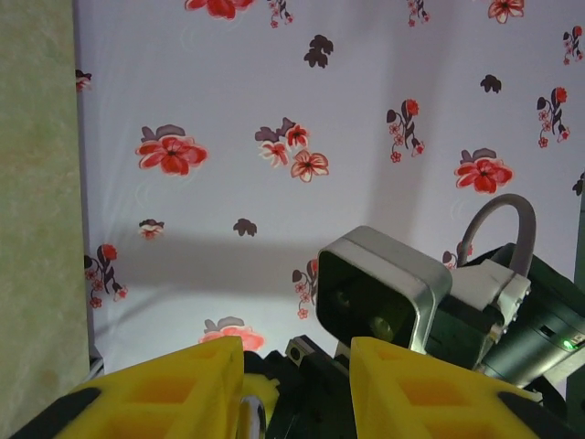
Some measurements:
From the lens, the point at (12, 129) is about 40.9 centimeters away.
Of the pair the point at (515, 335) and the point at (197, 250), the one farther out is the point at (197, 250).
The point at (388, 49) has a depth from the camera of 64.2 centimeters.
Relative to the camera, the point at (204, 204) sits at a depth of 64.1 centimeters.
The distance between the lens and the point at (111, 218) is 62.4 centimeters.
Between the point at (161, 87) and the point at (111, 218), the distance is 24.1 centimeters.
Straight-line distance, the point at (12, 129) to the point at (197, 250): 32.5 centimeters.
The camera's distance to the point at (161, 87) comes out to 60.9 centimeters.
